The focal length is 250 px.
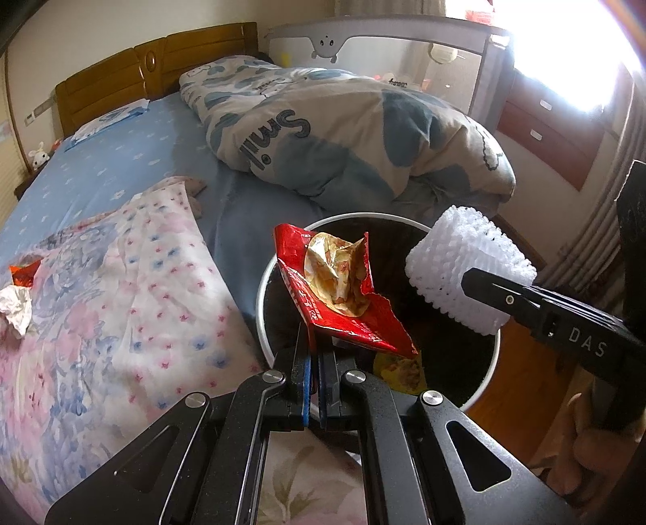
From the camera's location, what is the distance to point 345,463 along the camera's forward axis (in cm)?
12.2

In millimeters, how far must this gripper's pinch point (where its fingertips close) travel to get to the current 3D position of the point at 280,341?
52

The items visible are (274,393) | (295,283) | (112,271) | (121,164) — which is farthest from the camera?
(121,164)

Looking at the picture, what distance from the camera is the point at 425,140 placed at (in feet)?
0.98

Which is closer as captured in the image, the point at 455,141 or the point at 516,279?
the point at 516,279

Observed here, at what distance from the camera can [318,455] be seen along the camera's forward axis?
12.2 cm

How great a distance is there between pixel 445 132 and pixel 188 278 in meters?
0.40

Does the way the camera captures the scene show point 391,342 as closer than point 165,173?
Yes

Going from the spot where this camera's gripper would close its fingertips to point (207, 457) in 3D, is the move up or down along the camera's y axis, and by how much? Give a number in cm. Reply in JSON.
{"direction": "down", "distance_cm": 1.8}

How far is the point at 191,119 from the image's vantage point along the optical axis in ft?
2.73

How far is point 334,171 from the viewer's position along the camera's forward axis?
1.169 ft

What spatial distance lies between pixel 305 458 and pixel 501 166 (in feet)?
1.80

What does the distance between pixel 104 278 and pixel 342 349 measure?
0.866 feet

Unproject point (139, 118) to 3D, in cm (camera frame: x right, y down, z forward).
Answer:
(-102.7, -87.6, 102.6)

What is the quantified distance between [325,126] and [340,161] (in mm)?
58

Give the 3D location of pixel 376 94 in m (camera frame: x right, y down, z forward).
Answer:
(0.103, -0.268, 0.315)

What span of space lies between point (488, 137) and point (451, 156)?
0.516 feet

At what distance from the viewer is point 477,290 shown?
124 mm

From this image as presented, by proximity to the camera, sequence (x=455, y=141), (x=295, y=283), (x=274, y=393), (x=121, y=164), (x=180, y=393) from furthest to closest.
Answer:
(x=121, y=164), (x=455, y=141), (x=180, y=393), (x=295, y=283), (x=274, y=393)

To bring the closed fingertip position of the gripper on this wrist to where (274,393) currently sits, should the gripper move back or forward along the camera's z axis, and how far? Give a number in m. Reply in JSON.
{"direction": "back", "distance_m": 0.057}

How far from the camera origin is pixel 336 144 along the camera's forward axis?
1.105 feet

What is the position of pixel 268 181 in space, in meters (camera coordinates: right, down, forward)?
(-0.071, -0.138, 0.396)

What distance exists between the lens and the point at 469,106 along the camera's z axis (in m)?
0.51

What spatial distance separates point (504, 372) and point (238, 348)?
42.02 inches

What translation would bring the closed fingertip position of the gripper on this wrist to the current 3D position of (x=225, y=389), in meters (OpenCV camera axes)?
(-0.058, 0.050, 0.017)

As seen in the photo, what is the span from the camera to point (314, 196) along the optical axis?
15.27 inches

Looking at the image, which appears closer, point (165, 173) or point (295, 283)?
point (295, 283)
